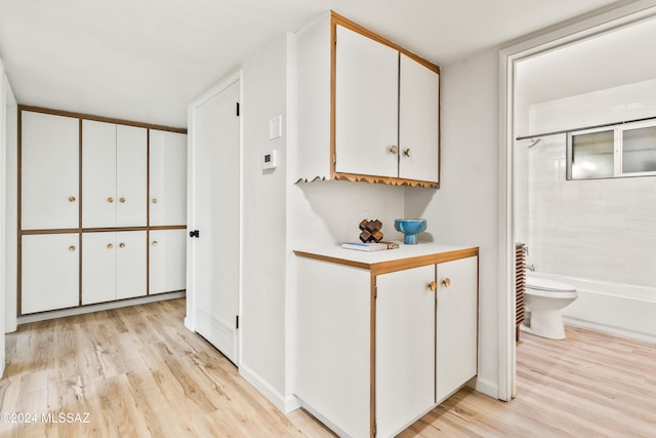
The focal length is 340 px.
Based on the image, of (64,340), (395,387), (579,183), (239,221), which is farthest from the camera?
(579,183)

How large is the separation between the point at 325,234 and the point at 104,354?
2.03 metres

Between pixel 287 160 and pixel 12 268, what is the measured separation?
9.91 feet

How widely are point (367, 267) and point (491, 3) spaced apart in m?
1.34

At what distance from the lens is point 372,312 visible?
4.65ft

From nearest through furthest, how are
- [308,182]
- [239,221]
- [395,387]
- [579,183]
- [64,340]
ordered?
[395,387] < [308,182] < [239,221] < [64,340] < [579,183]

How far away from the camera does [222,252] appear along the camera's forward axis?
2568 mm

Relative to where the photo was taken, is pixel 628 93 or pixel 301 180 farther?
pixel 628 93

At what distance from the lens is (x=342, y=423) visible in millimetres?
1562

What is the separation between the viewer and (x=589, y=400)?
194 centimetres

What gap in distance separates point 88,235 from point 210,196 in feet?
5.69

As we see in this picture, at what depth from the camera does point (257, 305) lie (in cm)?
207

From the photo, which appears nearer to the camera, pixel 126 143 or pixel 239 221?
pixel 239 221

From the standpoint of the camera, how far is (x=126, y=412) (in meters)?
1.84

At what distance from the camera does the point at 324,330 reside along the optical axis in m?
1.65

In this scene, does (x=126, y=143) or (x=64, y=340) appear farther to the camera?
(x=126, y=143)

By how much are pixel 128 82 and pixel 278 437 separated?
2.66m

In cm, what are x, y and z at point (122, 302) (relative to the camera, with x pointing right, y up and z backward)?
(-232, -94, -381)

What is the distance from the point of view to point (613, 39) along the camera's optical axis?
6.81ft

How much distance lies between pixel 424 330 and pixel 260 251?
3.35ft

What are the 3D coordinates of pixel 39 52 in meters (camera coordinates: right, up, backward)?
(-1.80, 1.04, -2.11)

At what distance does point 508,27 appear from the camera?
1.76 m

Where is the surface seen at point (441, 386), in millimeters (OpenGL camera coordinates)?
(602, -888, -1795)
